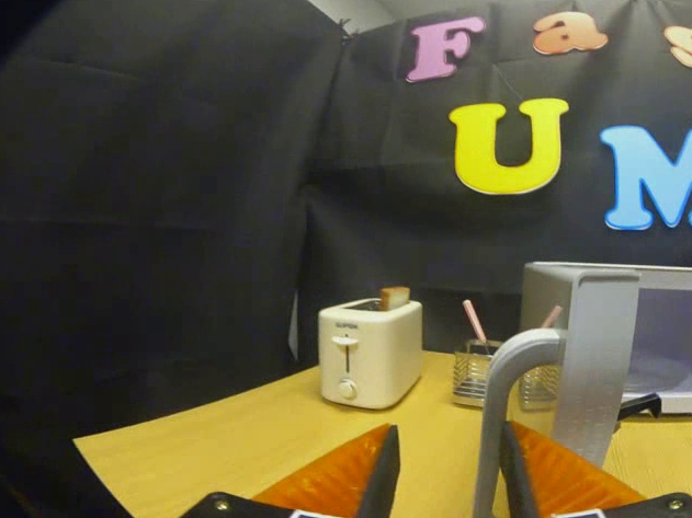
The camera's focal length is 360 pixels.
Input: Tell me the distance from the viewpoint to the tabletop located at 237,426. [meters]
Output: It's about 0.46 meters away.
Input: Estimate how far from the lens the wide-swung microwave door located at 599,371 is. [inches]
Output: The depth is 5 inches.
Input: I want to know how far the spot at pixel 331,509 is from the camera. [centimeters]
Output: Its depth is about 8 centimeters.
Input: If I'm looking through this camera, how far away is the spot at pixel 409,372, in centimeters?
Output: It's about 58 centimeters away.
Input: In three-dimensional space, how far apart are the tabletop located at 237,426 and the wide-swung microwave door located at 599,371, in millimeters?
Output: Around 486 millimeters, point to point.
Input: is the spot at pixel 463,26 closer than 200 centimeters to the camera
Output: Yes.
